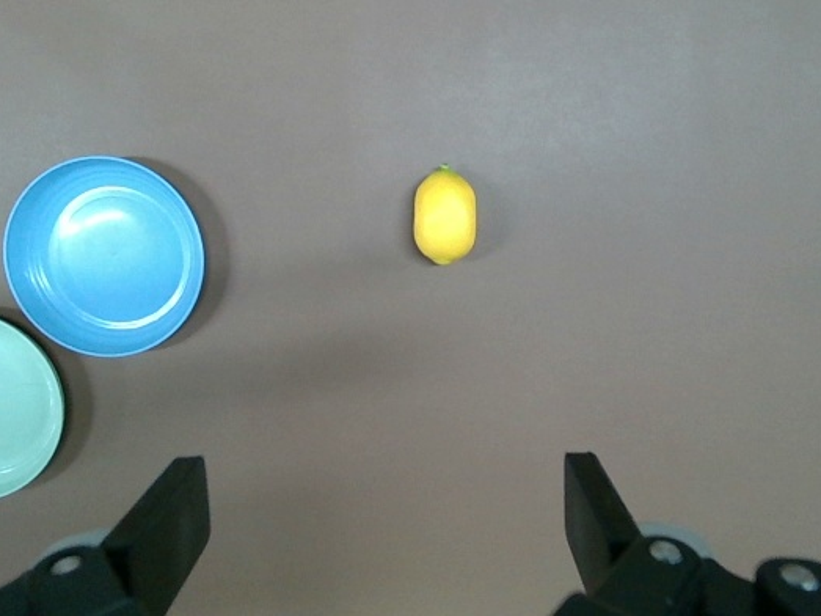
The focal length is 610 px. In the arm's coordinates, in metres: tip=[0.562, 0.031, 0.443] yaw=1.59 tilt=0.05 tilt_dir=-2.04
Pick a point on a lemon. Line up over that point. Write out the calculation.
Lemon: at (446, 198)
Going straight down, the gripper lands at: (430, 258)
Error right in the image: about 0.016 m
Error up in the image: about 0.061 m
Image right, in the arm's axes = (cos(yaw), sin(yaw)) = (cos(1.59), sin(1.59)) = (-0.019, 1.000)
Image up, in the arm's axes = (-sin(yaw), cos(yaw)) = (-1.000, -0.019)
Move = error right * image right + error up * image up = 0.016 * (-0.019, 1.000) + 0.061 * (-1.000, -0.019) = (-0.061, 0.015) m
New position = tip + move = (0.562, 0.031) + (-0.061, 0.015) = (0.501, 0.046) m
Length of the move = sqrt((-0.061)^2 + 0.015^2) = 0.063 m
Lined up before moving (within 0.02 m)? 0.063 >= 0.02, so no
